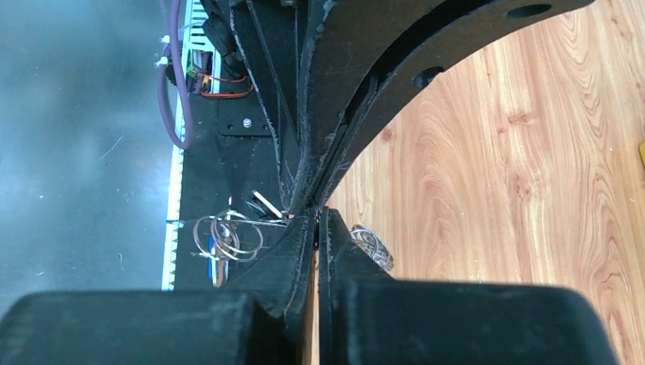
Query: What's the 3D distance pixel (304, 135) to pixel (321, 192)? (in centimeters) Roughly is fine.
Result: 3
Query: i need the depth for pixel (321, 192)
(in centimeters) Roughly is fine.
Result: 14
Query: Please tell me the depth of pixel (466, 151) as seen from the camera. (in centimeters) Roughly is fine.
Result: 49
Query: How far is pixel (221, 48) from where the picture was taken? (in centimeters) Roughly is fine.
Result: 39
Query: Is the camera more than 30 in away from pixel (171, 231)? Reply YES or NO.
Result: NO
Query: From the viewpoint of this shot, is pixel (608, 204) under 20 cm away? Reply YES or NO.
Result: NO
